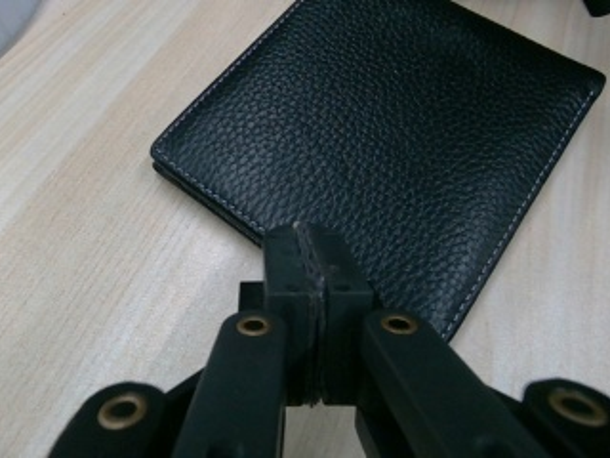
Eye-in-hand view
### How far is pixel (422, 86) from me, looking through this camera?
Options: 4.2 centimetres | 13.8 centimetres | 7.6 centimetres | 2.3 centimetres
13.8 centimetres

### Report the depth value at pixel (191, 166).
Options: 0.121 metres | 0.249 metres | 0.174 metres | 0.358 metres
0.121 metres

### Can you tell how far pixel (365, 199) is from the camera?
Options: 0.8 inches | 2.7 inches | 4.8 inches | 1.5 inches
4.8 inches

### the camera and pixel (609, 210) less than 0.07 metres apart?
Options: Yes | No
No

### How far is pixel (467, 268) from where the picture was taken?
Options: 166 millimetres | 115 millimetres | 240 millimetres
115 millimetres

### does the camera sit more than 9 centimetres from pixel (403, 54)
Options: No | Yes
Yes

